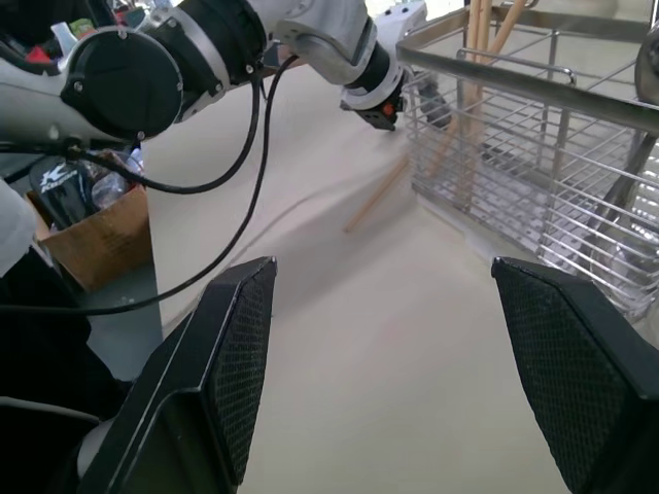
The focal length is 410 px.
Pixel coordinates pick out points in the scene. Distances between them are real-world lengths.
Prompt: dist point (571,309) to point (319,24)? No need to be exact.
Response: 295 mm

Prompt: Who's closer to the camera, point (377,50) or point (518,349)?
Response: Point (518,349)

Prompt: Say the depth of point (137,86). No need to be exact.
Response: 244 mm

